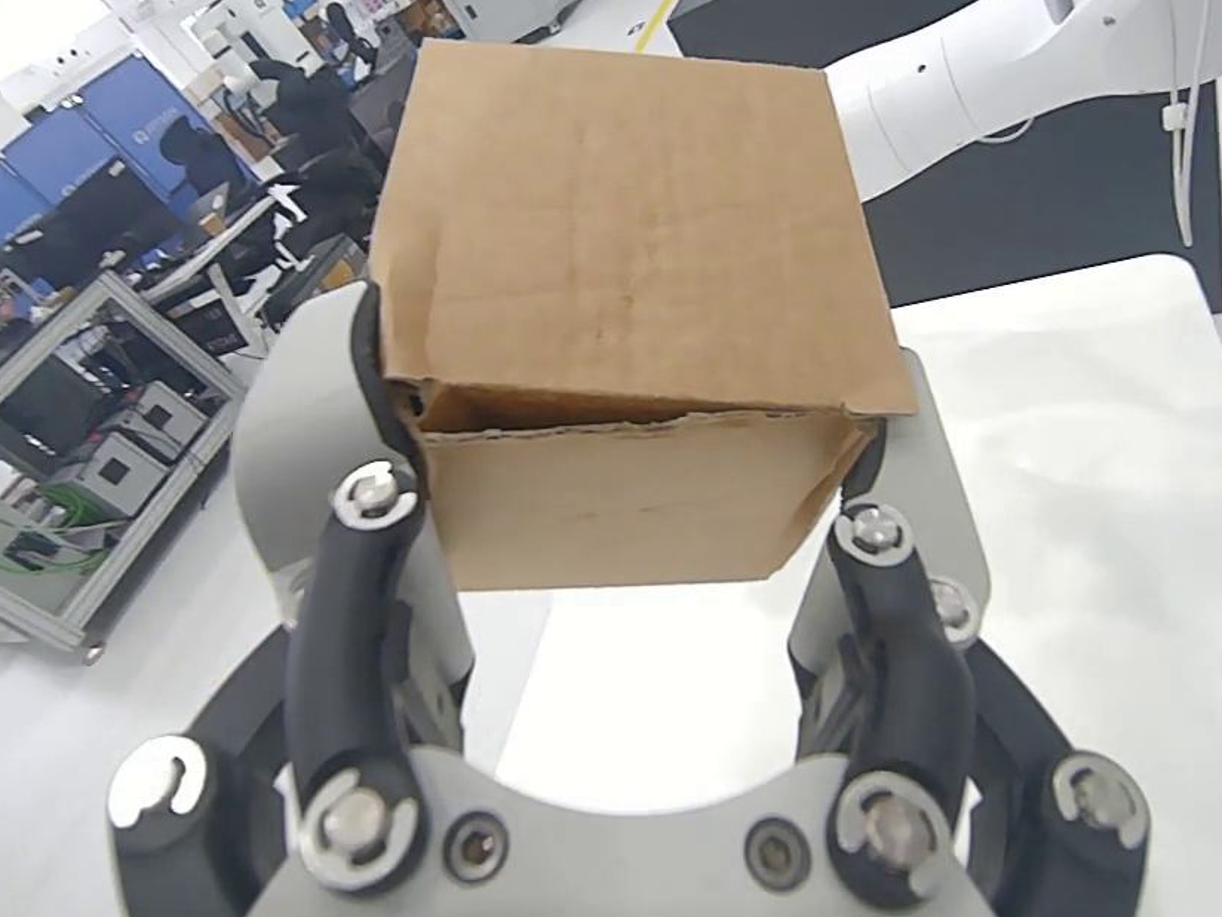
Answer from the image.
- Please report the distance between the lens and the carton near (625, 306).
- Depth: 11 cm.
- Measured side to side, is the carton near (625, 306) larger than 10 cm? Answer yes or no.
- No.
